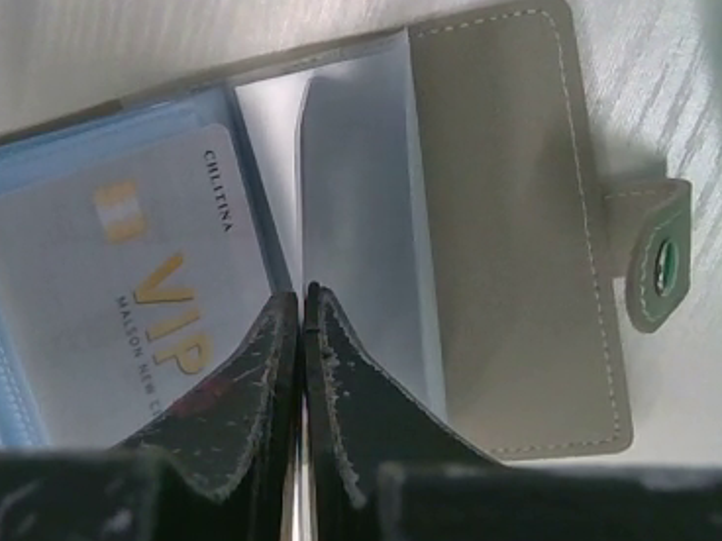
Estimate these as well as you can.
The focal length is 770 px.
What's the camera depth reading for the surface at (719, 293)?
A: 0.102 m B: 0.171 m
B: 0.171 m
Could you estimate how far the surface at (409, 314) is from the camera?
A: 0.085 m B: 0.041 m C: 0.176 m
C: 0.176 m
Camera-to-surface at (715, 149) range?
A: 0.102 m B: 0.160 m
B: 0.160 m
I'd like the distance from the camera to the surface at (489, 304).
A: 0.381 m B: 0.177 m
B: 0.177 m
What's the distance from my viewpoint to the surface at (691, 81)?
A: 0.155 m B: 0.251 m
A: 0.155 m
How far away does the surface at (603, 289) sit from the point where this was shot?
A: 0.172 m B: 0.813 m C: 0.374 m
A: 0.172 m
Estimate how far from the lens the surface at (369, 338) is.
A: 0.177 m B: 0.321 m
A: 0.177 m
